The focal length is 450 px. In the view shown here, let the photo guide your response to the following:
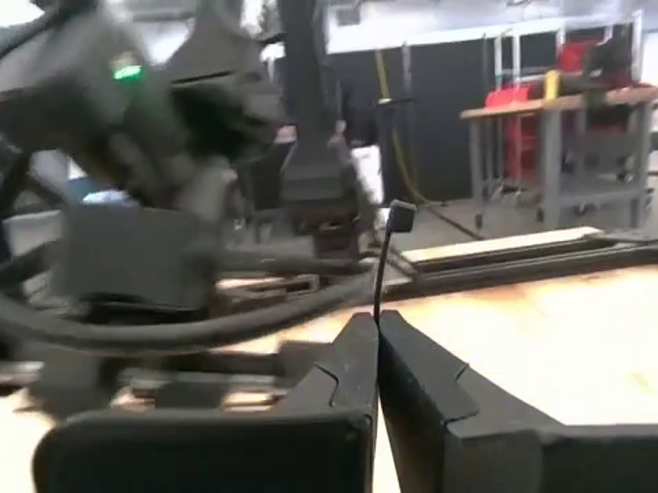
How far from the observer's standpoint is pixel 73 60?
0.163 metres

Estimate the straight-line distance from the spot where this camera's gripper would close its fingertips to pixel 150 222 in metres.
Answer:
0.090

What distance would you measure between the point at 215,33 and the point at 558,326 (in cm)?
36.1

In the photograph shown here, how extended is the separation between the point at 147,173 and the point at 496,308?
35.7 centimetres

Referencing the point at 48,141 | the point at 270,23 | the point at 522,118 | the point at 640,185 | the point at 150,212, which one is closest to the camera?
the point at 150,212

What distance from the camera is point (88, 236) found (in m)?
0.153

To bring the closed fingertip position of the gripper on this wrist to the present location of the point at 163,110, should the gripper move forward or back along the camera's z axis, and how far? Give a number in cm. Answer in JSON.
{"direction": "forward", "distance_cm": 9.7}

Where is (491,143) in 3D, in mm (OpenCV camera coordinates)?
(1430, -910, 3903)

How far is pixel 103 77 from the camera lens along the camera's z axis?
174mm

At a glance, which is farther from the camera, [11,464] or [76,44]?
[11,464]

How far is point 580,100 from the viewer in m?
2.497

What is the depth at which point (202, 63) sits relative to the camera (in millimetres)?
262

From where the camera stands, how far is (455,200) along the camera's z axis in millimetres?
4278

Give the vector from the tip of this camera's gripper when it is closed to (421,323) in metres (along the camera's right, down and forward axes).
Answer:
(0.078, 0.056, 0.321)

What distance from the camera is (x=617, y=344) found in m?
0.350

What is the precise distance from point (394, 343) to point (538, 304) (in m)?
0.405

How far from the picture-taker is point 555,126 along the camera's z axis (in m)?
2.560

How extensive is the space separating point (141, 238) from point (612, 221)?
361.4 centimetres

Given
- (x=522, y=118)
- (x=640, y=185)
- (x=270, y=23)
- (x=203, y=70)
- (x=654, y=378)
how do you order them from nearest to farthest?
1. (x=203, y=70)
2. (x=654, y=378)
3. (x=270, y=23)
4. (x=640, y=185)
5. (x=522, y=118)

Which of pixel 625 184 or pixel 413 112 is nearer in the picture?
pixel 625 184

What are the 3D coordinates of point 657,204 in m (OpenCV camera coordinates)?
(2.540, -0.323, 3.394)

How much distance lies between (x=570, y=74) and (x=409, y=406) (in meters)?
3.087

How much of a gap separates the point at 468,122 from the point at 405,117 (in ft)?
1.934

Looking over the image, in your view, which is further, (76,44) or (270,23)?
(270,23)

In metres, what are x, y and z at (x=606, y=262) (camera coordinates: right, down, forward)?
(0.318, 0.018, 0.504)

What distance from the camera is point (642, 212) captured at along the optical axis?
2.876m

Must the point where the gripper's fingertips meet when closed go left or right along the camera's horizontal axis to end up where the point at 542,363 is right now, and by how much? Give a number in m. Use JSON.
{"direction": "right", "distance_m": 0.152}
